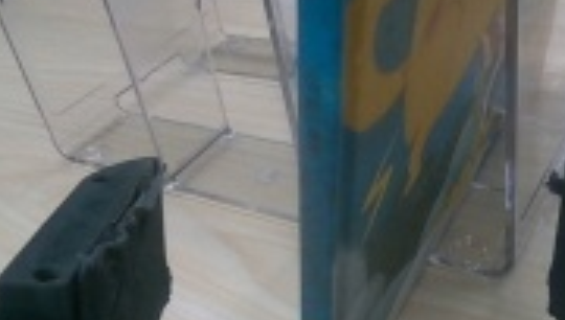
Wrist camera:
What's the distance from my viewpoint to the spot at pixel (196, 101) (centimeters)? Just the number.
32.4
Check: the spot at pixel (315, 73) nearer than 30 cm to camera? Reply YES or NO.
YES
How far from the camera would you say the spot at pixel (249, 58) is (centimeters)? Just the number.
41.3
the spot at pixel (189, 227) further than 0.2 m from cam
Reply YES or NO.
YES
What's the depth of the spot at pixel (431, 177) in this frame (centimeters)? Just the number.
20.2
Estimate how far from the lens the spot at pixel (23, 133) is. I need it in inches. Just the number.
15.5
